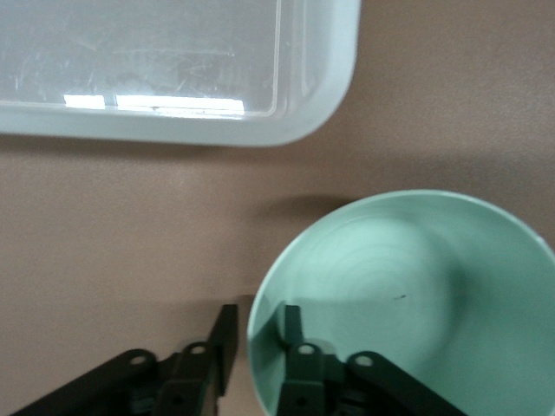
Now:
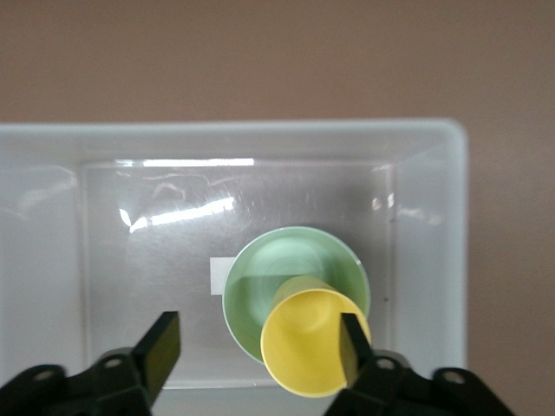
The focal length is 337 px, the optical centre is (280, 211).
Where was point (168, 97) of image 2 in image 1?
out of view
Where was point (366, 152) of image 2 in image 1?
out of view
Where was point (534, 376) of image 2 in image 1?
out of view
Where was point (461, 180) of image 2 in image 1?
out of view
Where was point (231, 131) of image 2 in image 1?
out of view
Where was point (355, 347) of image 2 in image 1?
on the gripper
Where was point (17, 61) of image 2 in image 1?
out of view
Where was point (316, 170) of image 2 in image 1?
out of view
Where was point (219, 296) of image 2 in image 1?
out of view
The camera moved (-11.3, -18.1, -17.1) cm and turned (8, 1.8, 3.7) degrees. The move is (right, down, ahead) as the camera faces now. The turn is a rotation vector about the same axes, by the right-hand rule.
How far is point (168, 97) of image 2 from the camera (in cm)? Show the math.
Same point in image 1: out of view, so can't triangulate
Depth by eye ~ 31.6 cm
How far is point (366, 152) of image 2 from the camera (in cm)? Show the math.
Same point in image 1: out of view, so can't triangulate
Depth by eye ~ 29.5 cm
